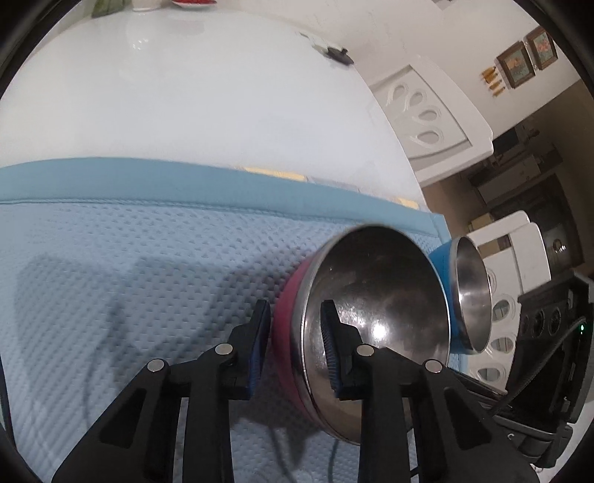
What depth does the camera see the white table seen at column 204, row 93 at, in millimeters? About 174 millimeters.
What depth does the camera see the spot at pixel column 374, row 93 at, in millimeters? About 472 millimeters.
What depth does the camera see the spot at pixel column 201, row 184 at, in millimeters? About 134 millimeters.
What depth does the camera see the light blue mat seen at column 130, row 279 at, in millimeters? About 98 millimeters.
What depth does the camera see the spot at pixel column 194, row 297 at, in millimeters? About 113 millimeters.
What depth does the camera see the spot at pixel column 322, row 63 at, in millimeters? About 337 millimeters.
